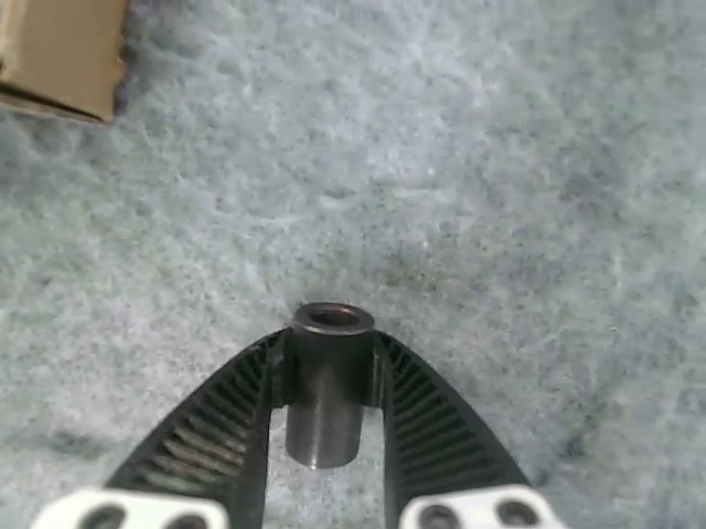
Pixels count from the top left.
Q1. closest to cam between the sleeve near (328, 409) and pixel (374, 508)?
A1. the sleeve near (328, 409)

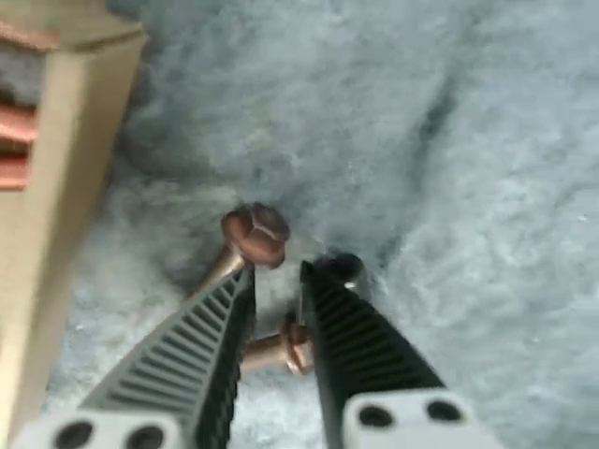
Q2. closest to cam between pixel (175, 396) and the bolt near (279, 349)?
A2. pixel (175, 396)

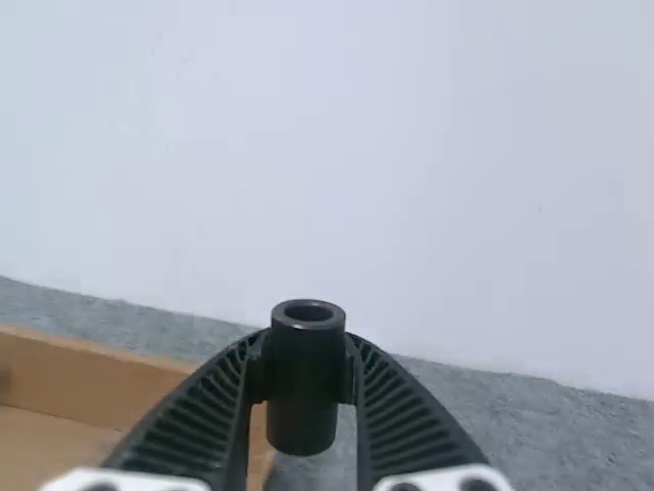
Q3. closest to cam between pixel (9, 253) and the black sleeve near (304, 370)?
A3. the black sleeve near (304, 370)

